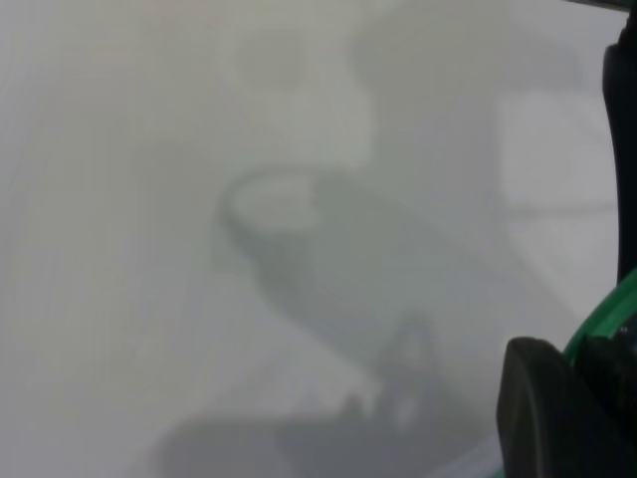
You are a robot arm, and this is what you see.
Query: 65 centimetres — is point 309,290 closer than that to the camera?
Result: yes
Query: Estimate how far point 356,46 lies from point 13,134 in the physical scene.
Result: 18.3 centimetres
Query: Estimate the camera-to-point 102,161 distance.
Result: 29.5 centimetres
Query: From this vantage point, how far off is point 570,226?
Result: 31.4 centimetres
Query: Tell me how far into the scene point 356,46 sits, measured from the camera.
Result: 34.1 centimetres
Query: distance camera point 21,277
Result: 27.2 centimetres
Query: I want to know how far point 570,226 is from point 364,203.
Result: 10.7 centimetres
